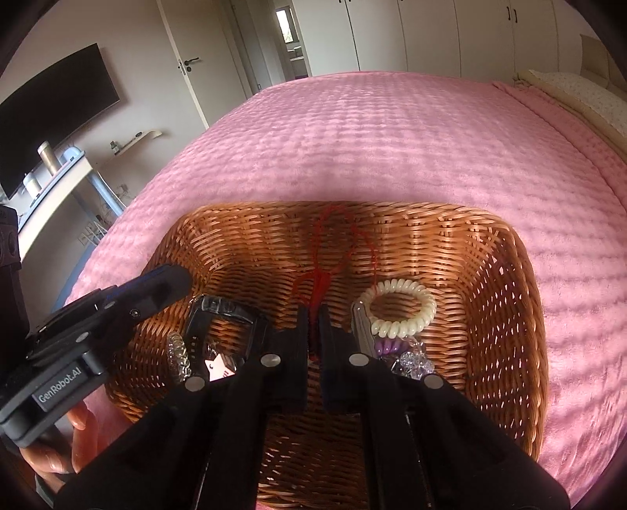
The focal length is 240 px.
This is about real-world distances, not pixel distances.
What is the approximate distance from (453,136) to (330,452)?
1.499 feet

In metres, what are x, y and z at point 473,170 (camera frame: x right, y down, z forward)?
(0.219, -0.115, 0.262)

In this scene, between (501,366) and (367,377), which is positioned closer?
(367,377)

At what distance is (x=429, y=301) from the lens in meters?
0.14

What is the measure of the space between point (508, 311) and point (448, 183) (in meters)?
0.19

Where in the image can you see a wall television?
(50, 106)

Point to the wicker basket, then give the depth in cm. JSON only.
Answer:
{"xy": [509, 274], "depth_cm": 11.4}

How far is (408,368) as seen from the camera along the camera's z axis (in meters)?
0.12

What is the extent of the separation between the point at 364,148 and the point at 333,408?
0.35m

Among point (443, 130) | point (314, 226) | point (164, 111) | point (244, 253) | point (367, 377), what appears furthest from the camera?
point (164, 111)

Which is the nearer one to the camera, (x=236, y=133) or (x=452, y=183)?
(x=452, y=183)

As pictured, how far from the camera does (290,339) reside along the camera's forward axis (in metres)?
0.10

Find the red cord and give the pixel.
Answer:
[319, 281]

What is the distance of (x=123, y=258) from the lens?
0.983 feet

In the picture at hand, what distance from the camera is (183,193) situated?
0.37 meters

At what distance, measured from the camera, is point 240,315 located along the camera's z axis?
0.457 ft

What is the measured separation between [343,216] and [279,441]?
16.3 cm

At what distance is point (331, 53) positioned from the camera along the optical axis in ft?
4.17

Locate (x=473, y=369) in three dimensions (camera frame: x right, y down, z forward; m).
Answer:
(0.107, 0.076, 0.122)

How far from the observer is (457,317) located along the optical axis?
15.1cm
